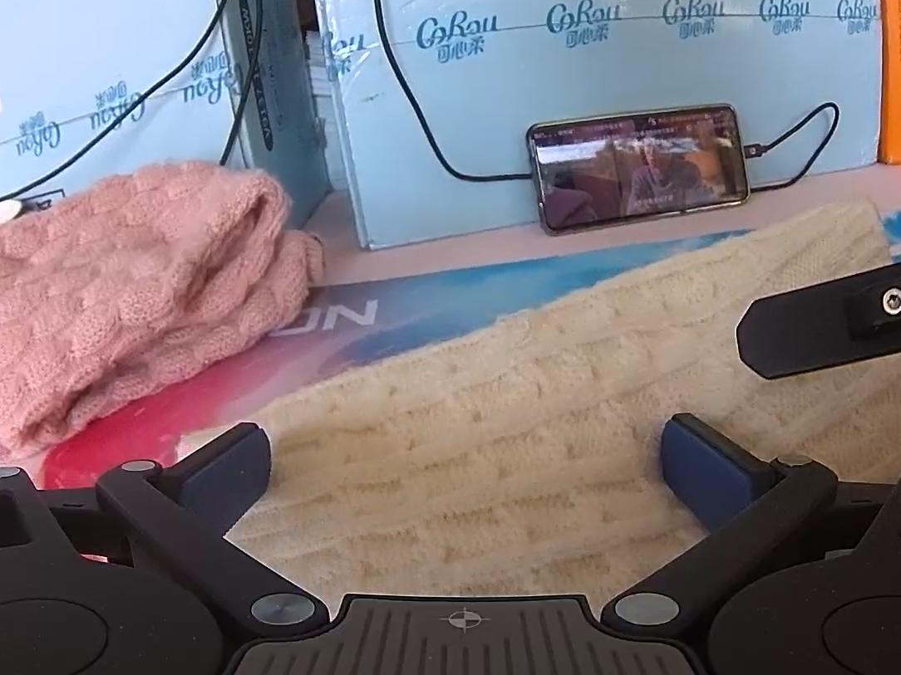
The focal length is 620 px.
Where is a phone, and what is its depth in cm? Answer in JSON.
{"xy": [620, 168], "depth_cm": 42.0}
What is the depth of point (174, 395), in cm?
28.2
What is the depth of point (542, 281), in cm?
35.3
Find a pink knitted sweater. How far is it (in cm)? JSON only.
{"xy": [93, 302], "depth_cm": 25.2}
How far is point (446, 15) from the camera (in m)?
0.381
